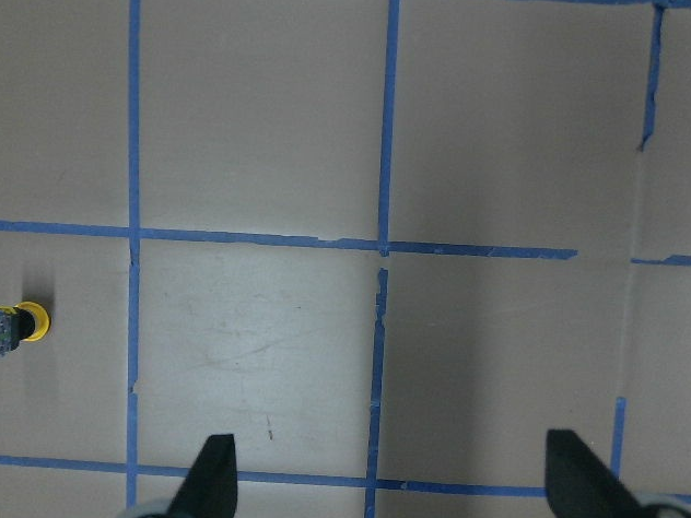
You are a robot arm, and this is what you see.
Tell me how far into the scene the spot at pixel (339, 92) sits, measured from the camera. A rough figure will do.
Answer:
472 millimetres
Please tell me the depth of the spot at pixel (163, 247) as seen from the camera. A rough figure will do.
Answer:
491 millimetres
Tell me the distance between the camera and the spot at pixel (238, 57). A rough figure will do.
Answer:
471 millimetres
